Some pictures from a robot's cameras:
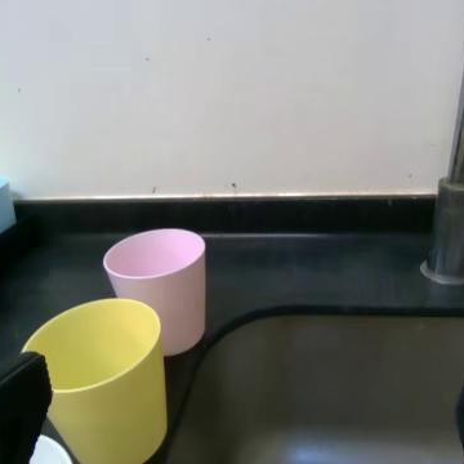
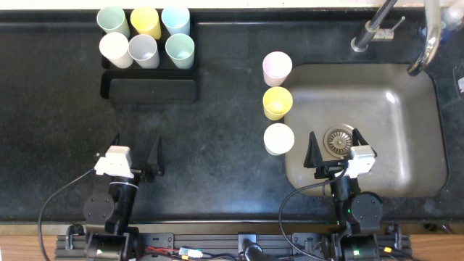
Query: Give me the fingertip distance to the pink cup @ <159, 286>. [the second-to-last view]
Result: 19.8 cm
